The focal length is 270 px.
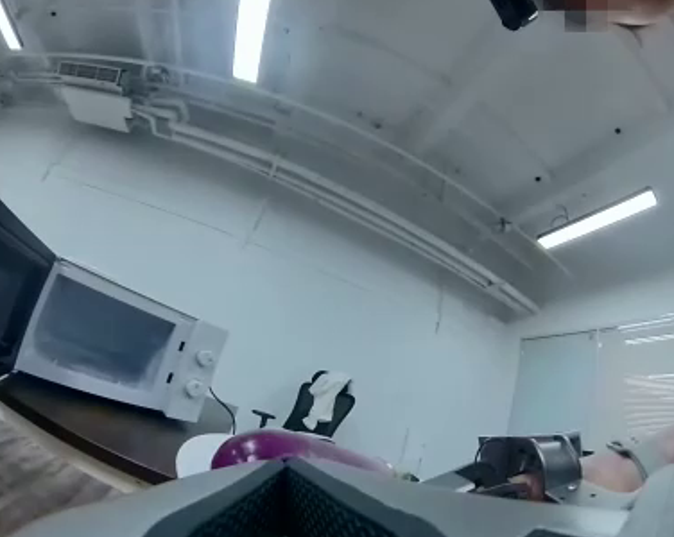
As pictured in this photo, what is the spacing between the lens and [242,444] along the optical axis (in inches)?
3.83

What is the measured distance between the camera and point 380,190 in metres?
3.164

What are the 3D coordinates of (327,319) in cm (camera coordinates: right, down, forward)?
(-9.4, 51.7, 272.7)

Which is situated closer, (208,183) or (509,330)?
(208,183)

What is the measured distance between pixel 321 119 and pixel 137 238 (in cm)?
224.0

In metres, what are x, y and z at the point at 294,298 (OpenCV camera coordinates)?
(-0.417, 0.291, 2.675)

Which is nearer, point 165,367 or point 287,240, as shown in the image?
point 165,367

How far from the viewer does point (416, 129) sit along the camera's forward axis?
295.9 centimetres

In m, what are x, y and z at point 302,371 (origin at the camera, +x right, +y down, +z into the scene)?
(-0.321, 0.986, 2.449)

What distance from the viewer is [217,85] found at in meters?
2.499

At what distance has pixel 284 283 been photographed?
8.793 feet

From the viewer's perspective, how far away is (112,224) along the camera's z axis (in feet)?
7.249

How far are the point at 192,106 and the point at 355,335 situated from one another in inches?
119.92

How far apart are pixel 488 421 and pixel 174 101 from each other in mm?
5295

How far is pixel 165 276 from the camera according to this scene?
2264 mm

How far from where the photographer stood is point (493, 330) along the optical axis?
3643mm

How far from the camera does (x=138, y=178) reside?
97.32 inches

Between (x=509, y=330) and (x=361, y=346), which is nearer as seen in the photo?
(x=361, y=346)

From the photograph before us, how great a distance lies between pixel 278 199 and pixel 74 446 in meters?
2.954

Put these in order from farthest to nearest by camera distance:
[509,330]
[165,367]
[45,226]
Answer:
1. [509,330]
2. [45,226]
3. [165,367]

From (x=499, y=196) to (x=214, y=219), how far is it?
3.451m

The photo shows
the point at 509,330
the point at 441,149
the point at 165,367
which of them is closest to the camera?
the point at 165,367

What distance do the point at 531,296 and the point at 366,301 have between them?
259.7cm
